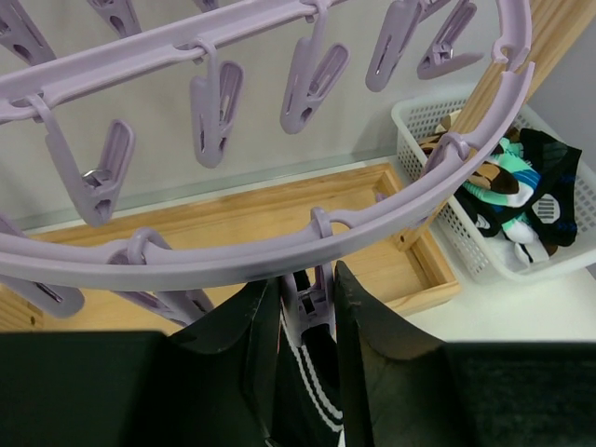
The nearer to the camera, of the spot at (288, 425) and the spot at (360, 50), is the spot at (288, 425).
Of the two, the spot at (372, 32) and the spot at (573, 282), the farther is the spot at (573, 282).
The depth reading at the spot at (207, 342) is 7.1 cm.
